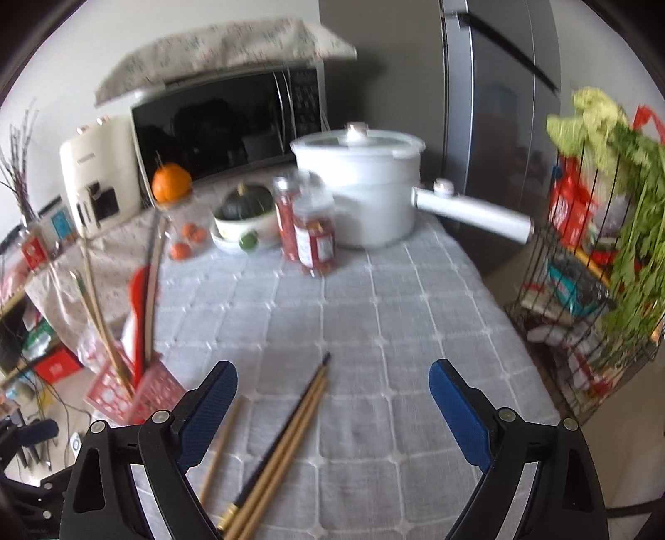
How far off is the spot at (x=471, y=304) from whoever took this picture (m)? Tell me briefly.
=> Around 0.327 meters.
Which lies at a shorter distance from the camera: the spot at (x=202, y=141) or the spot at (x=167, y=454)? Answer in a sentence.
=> That would be the spot at (x=167, y=454).
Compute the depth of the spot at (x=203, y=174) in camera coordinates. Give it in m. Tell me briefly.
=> Roughly 0.489 meters.
